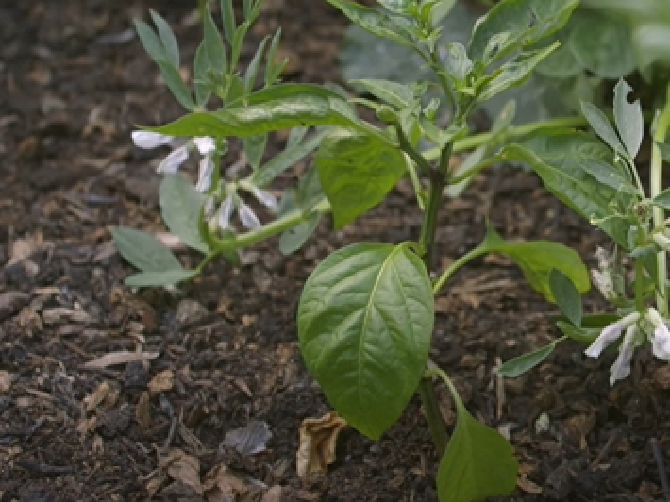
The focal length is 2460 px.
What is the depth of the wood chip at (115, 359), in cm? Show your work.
Edges: (81, 367), (157, 352)
Physical size ~ 4.0 cm
Apparent size = sqrt((157 - 81)**2 + (367 - 352)**2) = 77 px
Distance = focal length * physical size / apparent size = 2460 * 4.0 / 77 = 127.8 cm
